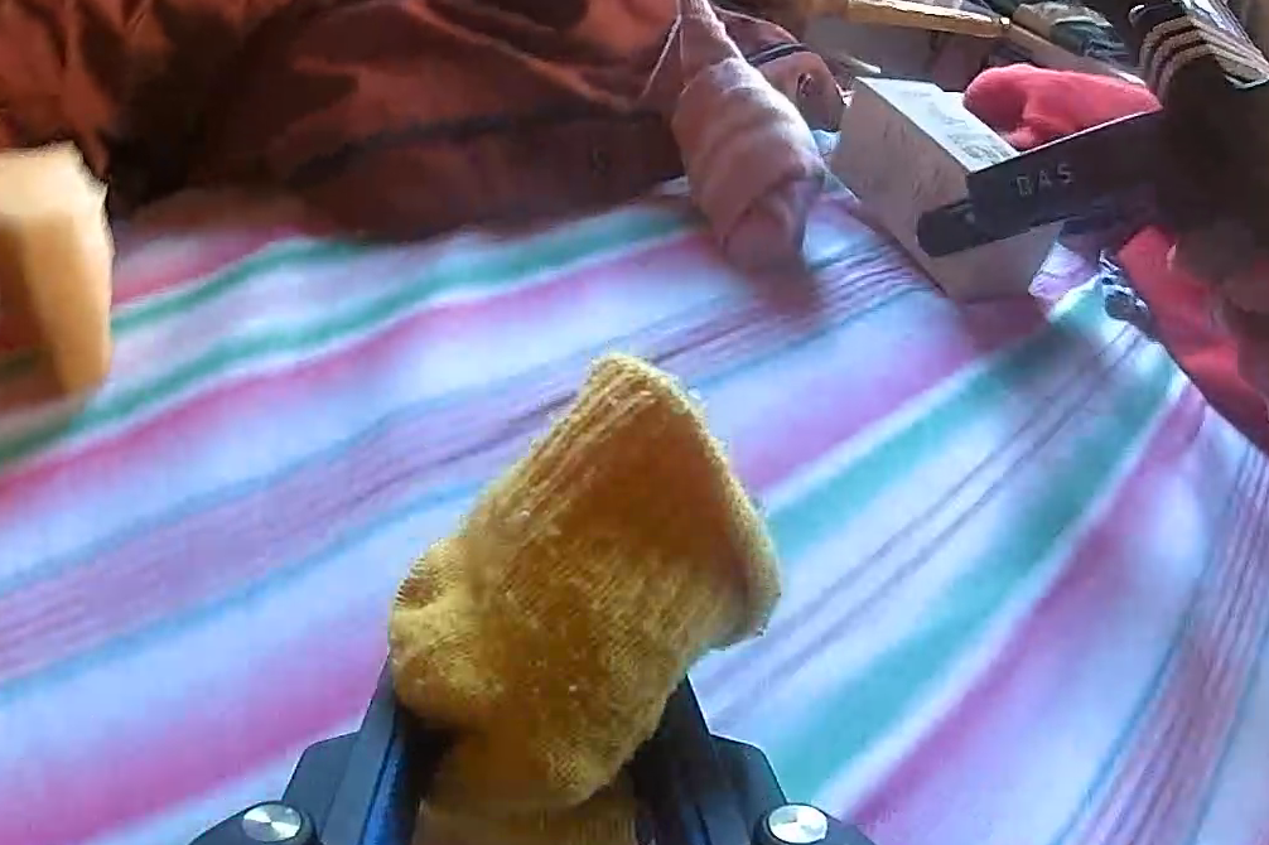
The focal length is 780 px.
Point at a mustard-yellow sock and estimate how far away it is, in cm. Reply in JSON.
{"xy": [545, 633], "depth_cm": 8.6}
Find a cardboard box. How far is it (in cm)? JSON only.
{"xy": [910, 144], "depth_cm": 26.5}
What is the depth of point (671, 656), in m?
0.087
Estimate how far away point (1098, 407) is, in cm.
21.9
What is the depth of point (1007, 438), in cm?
20.5
